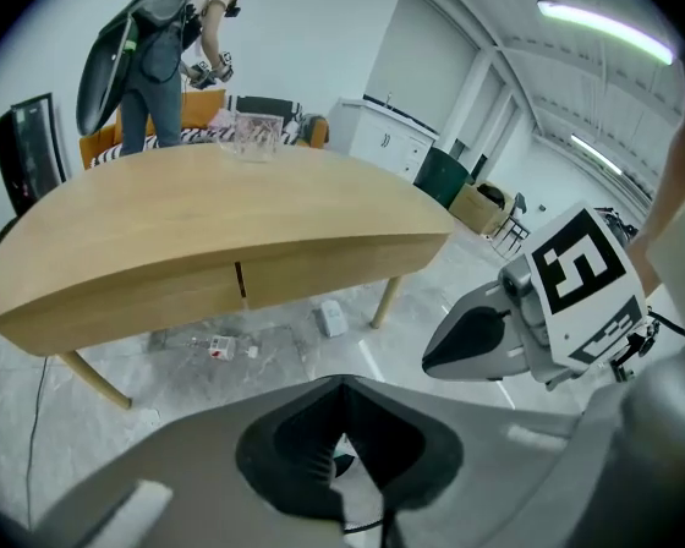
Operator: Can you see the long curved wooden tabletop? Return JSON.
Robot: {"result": true}
